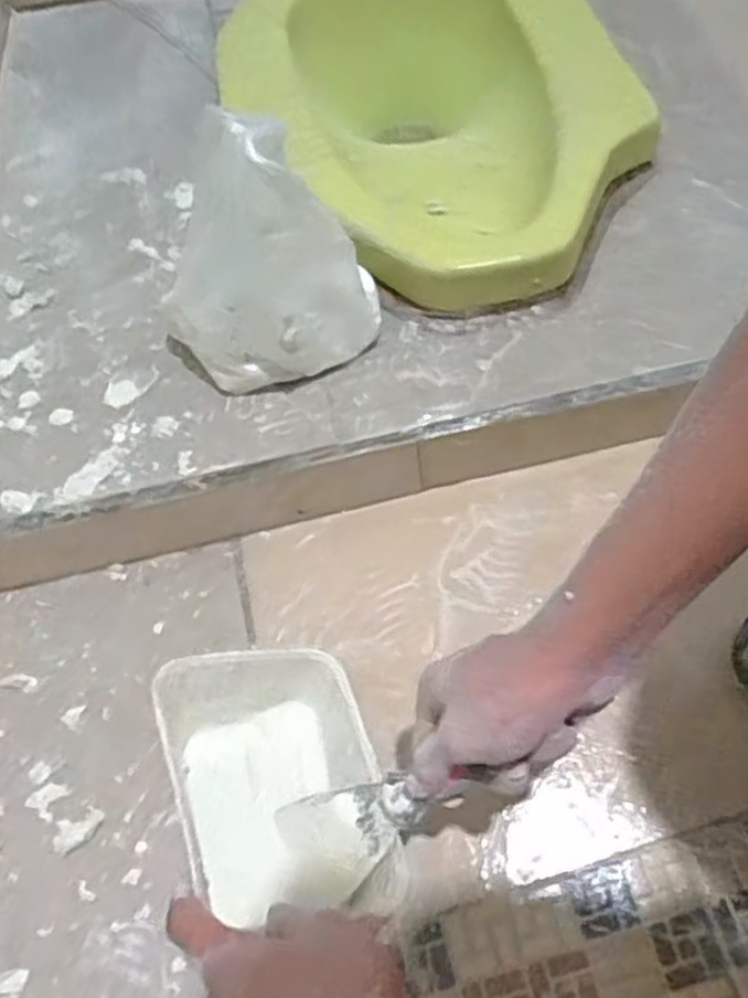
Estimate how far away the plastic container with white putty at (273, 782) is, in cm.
50.7
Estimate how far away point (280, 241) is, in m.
0.496
